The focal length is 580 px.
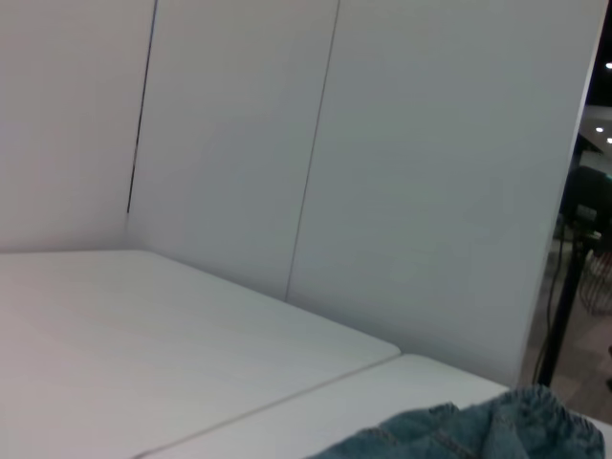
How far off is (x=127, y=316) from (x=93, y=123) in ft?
1.568

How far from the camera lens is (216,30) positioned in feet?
3.541

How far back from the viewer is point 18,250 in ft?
3.257

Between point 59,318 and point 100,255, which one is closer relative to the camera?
point 59,318

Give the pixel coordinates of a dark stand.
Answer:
[575, 248]

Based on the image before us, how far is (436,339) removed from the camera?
2.815ft

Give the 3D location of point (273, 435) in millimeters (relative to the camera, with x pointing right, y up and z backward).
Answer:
(-23, -178, -513)

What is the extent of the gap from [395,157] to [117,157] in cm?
55.9

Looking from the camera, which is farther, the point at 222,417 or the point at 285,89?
the point at 285,89

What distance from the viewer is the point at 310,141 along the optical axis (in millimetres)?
976

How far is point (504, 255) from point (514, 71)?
0.254 meters

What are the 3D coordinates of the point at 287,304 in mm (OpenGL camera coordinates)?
(-20, -118, -956)

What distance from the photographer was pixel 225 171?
1.070 metres

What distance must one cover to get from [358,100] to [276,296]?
35.8 cm

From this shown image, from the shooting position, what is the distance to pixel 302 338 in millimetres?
798

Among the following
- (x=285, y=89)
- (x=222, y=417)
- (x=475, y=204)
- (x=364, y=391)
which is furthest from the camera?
(x=285, y=89)

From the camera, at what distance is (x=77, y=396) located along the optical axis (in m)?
0.520

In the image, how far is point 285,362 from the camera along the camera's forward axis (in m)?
0.691
